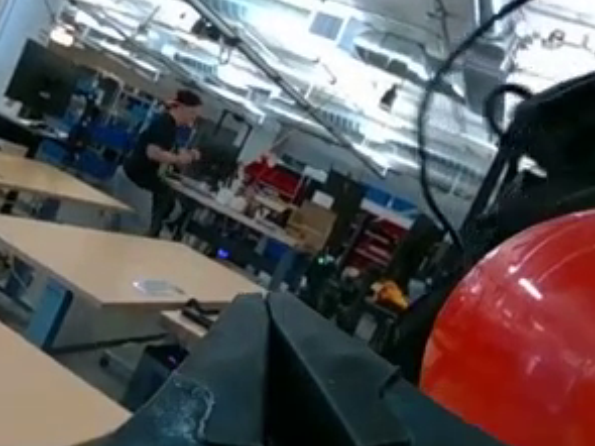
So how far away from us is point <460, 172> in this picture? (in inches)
216.0 in.
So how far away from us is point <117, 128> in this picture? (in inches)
208.5 in.
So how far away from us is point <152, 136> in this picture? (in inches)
205.1 in.
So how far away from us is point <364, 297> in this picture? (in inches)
134.2 in.
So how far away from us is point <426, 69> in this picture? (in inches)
217.1 in.
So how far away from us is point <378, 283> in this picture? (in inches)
139.7 in.
